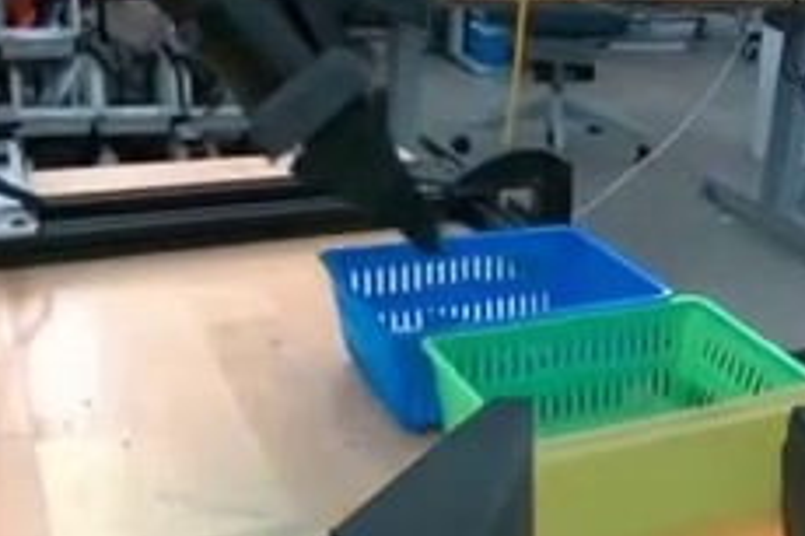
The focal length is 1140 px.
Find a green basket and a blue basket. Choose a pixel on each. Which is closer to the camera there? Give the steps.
Green basket: at (614, 366), depth: about 55.4 cm
Blue basket: at (519, 275), depth: about 64.2 cm
Comparison: 55.4 < 64.2
Closer to the camera: green basket
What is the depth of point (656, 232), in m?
3.230
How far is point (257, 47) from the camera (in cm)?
49.2
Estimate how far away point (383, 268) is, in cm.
60.4
